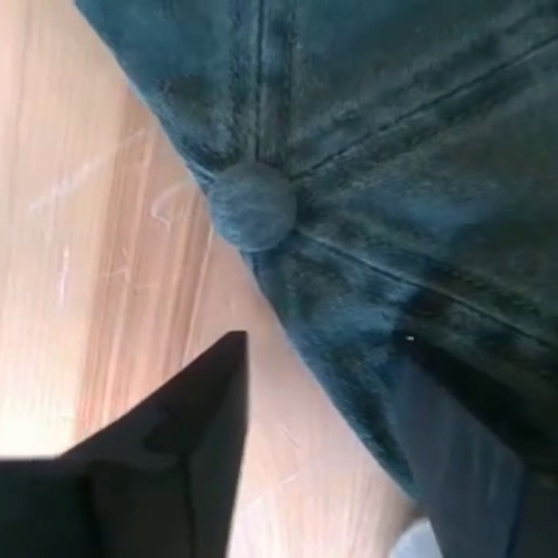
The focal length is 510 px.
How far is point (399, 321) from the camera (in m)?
0.107
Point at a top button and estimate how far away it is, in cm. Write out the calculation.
Pixel: (251, 194)
Edges: (252, 163), (252, 250)
Span in the image = 250 - 163 = 87 px
Actual span: about 1.8 cm
Depth = focal length * actual span / span in the image = 510 * 1.8 / 87 = 10.6 cm
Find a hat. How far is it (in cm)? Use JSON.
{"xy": [482, 163], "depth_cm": 9.9}
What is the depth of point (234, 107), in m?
0.101
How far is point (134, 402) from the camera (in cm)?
12.0
